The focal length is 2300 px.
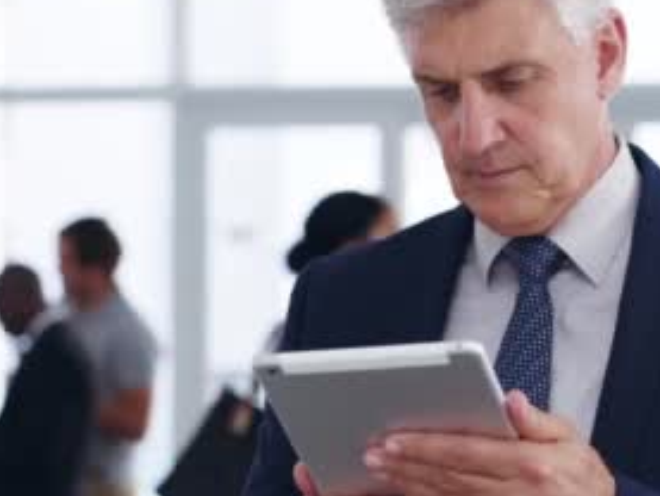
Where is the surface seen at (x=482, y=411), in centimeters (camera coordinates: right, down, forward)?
(11, 12, 171)

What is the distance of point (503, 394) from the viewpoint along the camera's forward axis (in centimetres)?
176

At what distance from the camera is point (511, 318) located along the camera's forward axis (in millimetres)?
2018

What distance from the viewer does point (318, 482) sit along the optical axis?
1.88 metres

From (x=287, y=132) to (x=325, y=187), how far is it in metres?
0.31

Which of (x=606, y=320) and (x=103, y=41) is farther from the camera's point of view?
(x=103, y=41)

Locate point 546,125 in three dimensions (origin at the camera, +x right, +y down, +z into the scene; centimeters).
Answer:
(18, -10, 194)

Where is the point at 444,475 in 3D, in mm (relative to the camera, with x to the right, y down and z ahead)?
(87, 173, 1748)

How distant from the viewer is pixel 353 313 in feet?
6.85

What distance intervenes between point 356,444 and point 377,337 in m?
0.27

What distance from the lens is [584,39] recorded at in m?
1.96

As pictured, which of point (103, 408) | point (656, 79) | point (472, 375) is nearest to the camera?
point (472, 375)

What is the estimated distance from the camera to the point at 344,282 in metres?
2.12

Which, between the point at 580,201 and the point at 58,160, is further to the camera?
the point at 58,160

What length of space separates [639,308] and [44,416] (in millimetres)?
4782

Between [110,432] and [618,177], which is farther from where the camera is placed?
[110,432]

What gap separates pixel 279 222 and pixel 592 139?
330 inches

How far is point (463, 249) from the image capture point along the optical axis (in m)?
2.09

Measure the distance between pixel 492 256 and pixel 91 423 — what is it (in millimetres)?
4835

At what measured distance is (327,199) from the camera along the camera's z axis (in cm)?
505

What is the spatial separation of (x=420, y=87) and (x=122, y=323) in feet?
16.9

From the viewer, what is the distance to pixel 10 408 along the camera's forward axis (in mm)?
6610

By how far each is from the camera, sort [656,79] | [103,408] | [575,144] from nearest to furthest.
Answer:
[575,144], [103,408], [656,79]
